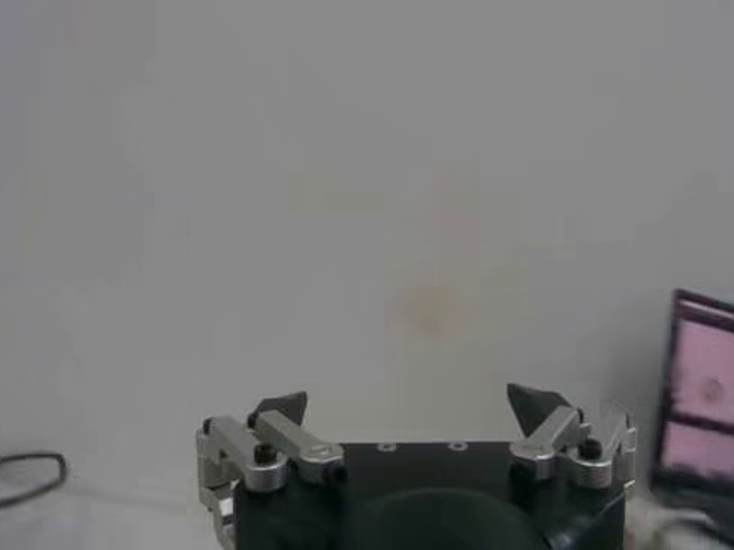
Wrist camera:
* **the spot at pixel column 630, row 36 camera depth:** 692 millimetres
* **camera depth of the spot at pixel column 686, row 118:** 697 millimetres
* **3D distance between the spot at pixel column 694, row 398 and the spot at pixel column 374, row 108:** 550 millimetres
* **the spot at pixel column 374, row 108 distance to camera:** 653 millimetres
* **measured depth of the spot at pixel column 422, row 54:** 661 millimetres
* **the spot at pixel column 694, row 398 distance to camera:** 591 millimetres
* **distance from the spot at pixel column 75, row 375 to the spot at pixel column 420, row 347:** 426 millimetres
